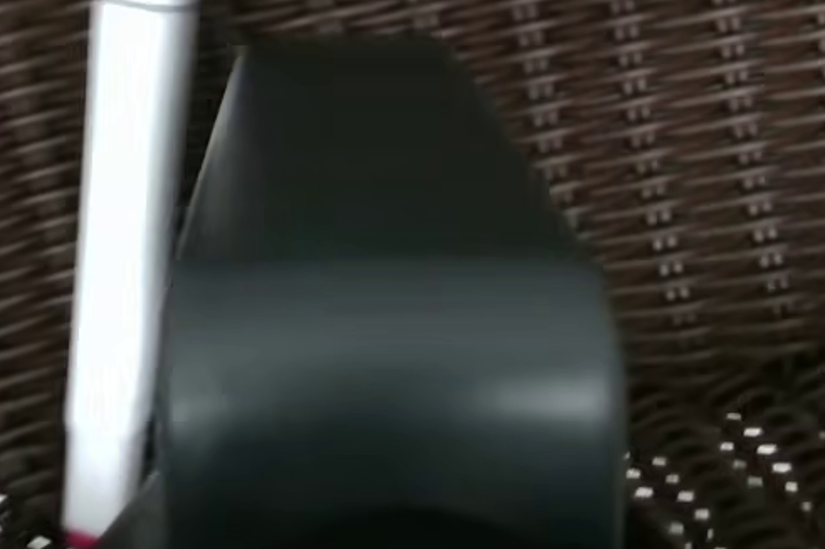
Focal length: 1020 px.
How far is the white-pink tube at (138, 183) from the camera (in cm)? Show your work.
True size ≈ 1.9 cm
Edge pixels: (81, 179), (177, 186)
Apparent size = √((177 − 81)² + (186 − 179)²) = 96 px
Distance from the camera = focal length × true size ÷ apparent size = 1020 × 1.9 ÷ 96 = 20.2 cm
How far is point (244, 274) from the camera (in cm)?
7.8
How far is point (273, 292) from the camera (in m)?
0.077
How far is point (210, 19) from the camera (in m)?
0.225
